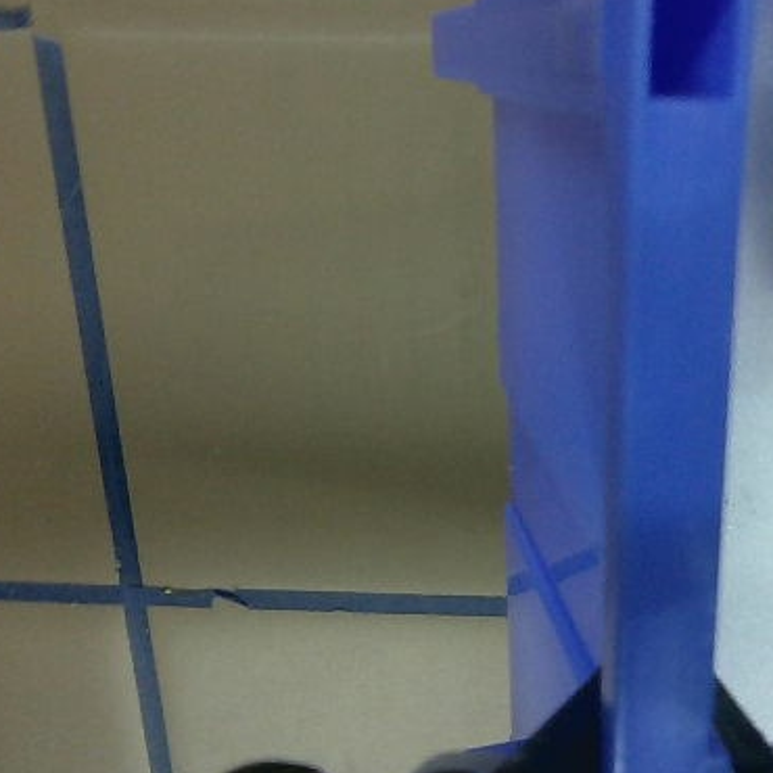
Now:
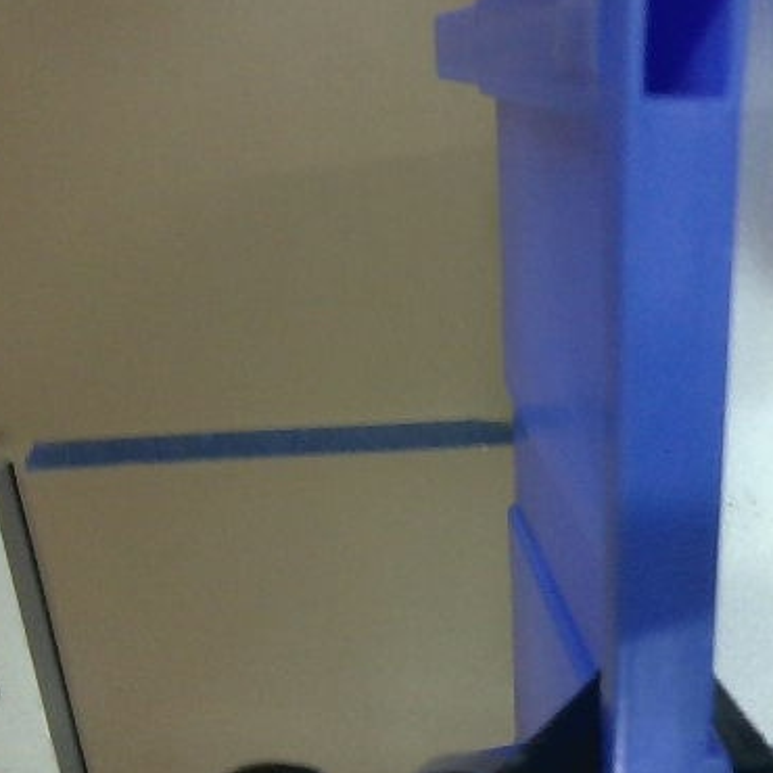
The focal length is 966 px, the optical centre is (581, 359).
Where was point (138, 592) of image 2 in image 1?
out of view
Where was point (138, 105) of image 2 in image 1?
out of view
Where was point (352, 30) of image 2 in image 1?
out of view
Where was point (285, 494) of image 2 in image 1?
out of view
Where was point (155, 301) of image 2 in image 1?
out of view
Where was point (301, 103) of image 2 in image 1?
out of view
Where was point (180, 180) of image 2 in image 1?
out of view
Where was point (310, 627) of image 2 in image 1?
out of view
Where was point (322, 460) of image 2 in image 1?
out of view
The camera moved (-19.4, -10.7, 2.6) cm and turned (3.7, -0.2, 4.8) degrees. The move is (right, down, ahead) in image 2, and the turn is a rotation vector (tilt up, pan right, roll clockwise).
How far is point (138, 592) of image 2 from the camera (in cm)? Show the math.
In image 1: out of view, so can't triangulate
Depth by eye: about 34.3 cm
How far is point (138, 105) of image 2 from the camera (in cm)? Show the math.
In image 1: out of view, so can't triangulate
Depth by eye: about 30.0 cm
